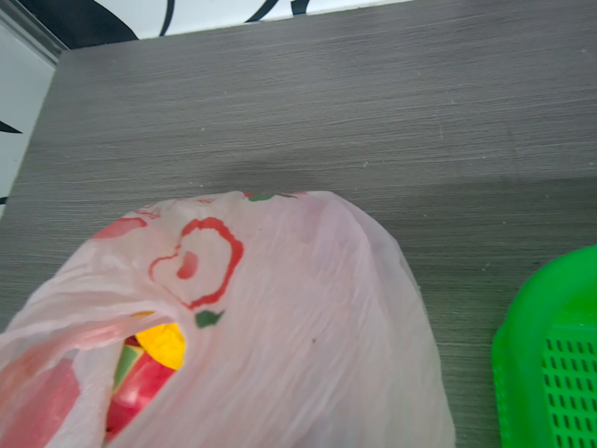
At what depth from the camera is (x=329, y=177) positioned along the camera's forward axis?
26.5 centimetres

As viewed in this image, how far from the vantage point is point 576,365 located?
17.3 centimetres

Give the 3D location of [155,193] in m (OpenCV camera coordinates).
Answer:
(-0.172, -0.034, 0.312)

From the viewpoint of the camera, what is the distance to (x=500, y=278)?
0.201m

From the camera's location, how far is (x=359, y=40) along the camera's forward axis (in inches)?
12.28

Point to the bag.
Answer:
[292,310]

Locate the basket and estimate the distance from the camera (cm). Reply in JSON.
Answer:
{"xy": [583, 290], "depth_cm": 11.5}

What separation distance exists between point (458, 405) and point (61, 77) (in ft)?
2.192

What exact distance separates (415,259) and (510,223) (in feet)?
0.285

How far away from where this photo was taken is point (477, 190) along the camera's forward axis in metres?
0.225

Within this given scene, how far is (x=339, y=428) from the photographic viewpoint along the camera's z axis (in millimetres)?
91

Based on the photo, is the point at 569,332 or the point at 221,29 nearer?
the point at 569,332

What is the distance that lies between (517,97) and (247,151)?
0.290m

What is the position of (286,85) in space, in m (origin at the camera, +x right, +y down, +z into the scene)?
(-0.014, -0.162, 0.316)

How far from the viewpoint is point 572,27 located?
0.251 m

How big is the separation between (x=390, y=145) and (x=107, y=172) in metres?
0.356

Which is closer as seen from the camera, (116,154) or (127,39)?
(116,154)

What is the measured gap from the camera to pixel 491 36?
0.887ft

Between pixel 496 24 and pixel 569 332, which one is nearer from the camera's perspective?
pixel 569 332
